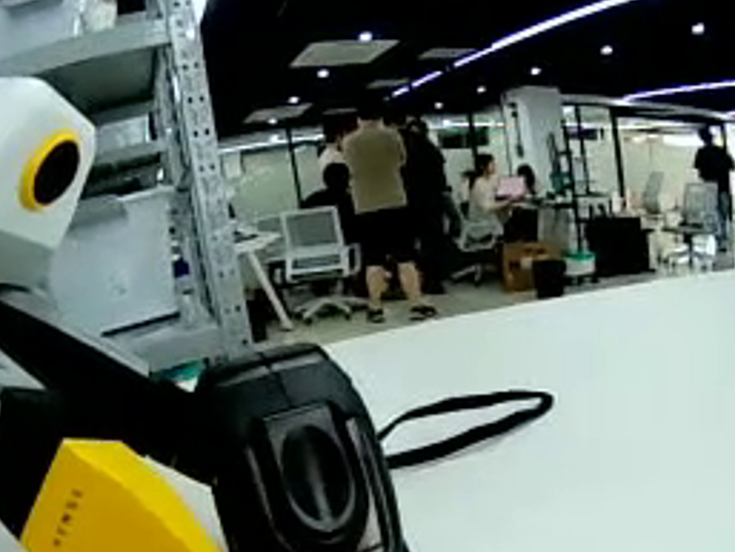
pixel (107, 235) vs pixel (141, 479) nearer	pixel (141, 479)
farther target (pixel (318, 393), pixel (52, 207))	pixel (52, 207)
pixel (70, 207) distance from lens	7.7 inches
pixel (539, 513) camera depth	8.5 inches
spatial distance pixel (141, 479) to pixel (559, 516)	6.4 inches
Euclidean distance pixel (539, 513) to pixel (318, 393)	4.7 inches
